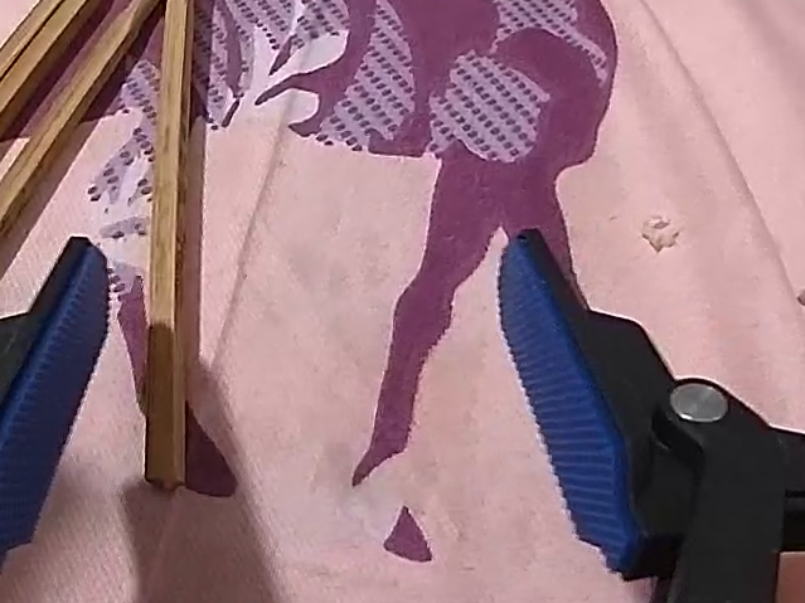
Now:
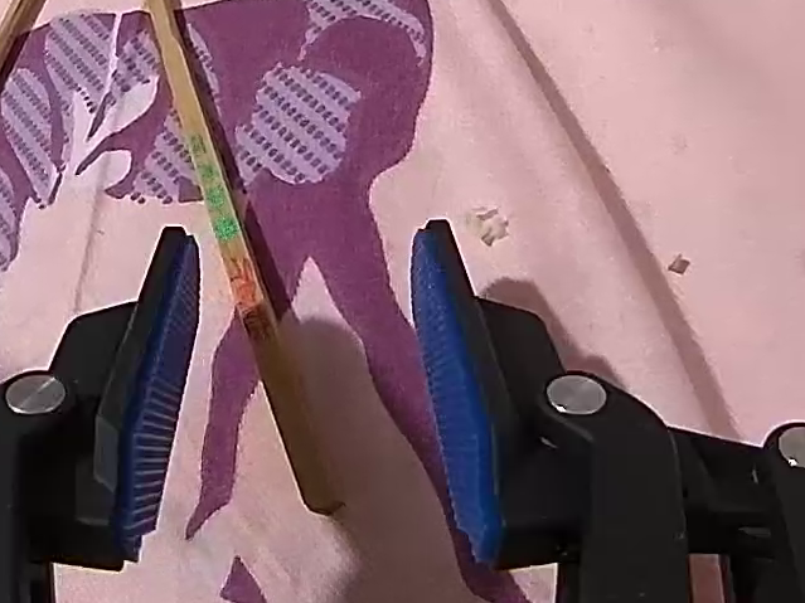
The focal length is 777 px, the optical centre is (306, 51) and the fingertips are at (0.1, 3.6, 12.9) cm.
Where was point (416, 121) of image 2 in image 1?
[597, 131]
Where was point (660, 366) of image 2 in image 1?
[797, 369]
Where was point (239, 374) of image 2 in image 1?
[424, 325]
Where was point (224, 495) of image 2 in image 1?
[399, 442]
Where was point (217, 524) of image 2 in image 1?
[386, 472]
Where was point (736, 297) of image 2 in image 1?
out of view
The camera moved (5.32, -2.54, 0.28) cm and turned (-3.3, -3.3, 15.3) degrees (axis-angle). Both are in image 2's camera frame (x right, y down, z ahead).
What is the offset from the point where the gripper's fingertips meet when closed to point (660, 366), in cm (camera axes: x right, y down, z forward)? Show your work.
Same point in image 1: (797, 369)
Lens distortion: too large to triangulate
Depth by eye ≈ 11.5 cm
Right of the camera ≈ 6.1 cm
Down from the camera ≈ 5.4 cm
From the fingertips = (right, down, depth) − fingertips = (6.1, 5.4, 11.5) − (0.1, 3.6, 12.9) = (6.0, 1.8, -1.4) cm
Is that point where the fingertips would close? no
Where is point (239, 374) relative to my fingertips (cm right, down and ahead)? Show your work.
Same point in image 1: (424, 325)
Lens distortion: large, but it has little effect on this depth
Corrected for the turn = (424, 325) rotated by (3.3, 3.3, -15.3) degrees = (530, 233)
Shift in x = 530 − 239 = 291 px
Pixels from centre = 530 − 306 = 224 px
Depth = (focal length × move right − pixels from centre × move ahead) / shift = (777 × 5.32 − 224 × 0.28) / 291 = (4133.64 − 62.72) / 291 = 4070.92 / 291 = 14.0 cm
Right of the camera ≈ -1.3 cm
Down from the camera ≈ 6.2 cm
From the fingertips = (right, down, depth) − fingertips = (-1.3, 6.2, 14.0) − (0.1, 3.6, 12.9) = (-1.4, 2.6, 1.1) cm
Is that point where the fingertips would close? no
